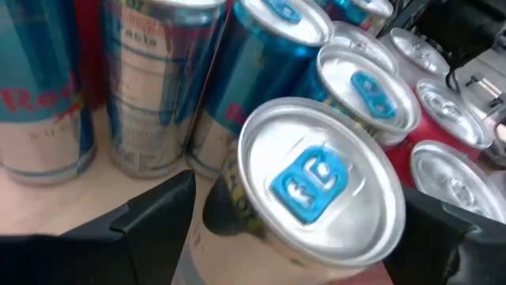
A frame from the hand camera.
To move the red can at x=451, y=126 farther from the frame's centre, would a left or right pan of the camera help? Left.
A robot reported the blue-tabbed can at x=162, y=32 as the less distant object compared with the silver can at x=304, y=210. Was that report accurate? No.
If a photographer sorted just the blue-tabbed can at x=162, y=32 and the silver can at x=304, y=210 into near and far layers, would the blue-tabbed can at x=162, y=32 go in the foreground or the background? The background.
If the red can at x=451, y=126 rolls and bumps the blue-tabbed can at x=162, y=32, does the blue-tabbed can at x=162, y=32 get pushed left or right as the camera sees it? Left.
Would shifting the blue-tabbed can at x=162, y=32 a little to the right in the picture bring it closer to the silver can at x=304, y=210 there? Yes.
